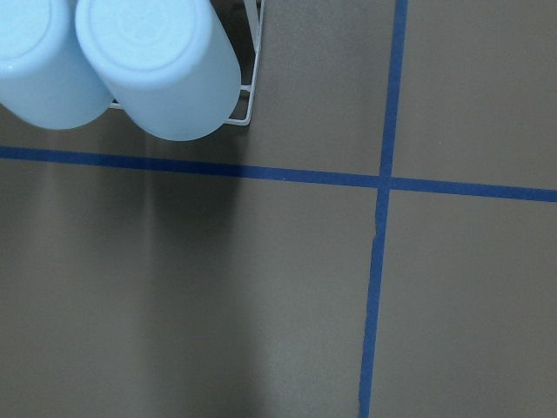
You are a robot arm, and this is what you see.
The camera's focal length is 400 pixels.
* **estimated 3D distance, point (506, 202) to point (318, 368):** 20.6 cm.
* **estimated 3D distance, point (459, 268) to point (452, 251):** 1.6 cm.
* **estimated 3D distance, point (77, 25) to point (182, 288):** 21.9 cm.
